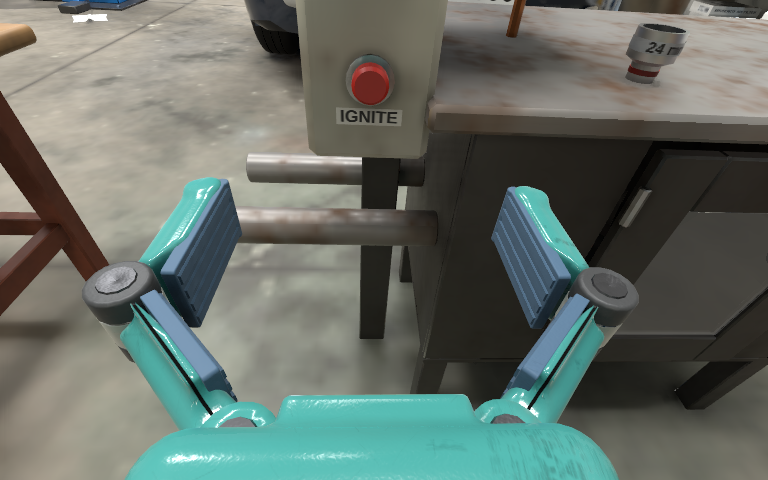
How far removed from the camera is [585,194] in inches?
13.16

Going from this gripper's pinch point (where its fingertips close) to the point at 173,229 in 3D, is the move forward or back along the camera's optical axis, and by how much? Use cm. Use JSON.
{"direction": "back", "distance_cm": 3.3}

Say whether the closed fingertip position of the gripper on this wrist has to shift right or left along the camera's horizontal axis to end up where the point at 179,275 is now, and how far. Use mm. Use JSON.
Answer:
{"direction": "left", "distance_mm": 47}

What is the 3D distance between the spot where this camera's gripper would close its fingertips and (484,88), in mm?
185

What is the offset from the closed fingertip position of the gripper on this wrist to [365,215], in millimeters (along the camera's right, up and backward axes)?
(-16, 17, -288)

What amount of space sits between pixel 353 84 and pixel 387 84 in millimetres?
21

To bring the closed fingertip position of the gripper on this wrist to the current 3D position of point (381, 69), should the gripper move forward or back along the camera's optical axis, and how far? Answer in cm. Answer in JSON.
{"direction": "forward", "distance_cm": 9.2}

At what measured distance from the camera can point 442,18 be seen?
0.223 m

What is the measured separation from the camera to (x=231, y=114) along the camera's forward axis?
4.903 ft

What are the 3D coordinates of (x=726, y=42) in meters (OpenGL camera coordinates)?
(0.406, 0.234, -0.435)

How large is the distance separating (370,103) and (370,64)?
0.023 metres

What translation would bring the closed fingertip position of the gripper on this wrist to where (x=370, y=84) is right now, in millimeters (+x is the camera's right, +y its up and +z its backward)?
(-3, 86, -94)

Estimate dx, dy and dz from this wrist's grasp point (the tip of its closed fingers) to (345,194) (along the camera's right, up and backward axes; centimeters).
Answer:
(-11.2, 12.7, -97.9)

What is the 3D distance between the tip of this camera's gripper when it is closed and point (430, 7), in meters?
0.152

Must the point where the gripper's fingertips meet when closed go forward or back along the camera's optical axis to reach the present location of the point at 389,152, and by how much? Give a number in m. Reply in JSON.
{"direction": "forward", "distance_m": 0.141}

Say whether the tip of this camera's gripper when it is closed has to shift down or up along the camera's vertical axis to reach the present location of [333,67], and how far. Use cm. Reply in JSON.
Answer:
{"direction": "up", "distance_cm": 9.9}

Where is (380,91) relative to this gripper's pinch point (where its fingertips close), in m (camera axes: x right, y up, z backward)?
(0.003, 0.083, -0.097)

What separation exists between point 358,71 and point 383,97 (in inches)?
0.87

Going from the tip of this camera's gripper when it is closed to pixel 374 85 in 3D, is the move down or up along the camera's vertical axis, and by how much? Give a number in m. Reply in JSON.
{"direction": "up", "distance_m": 0.085}

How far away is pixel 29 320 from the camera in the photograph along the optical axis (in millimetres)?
731
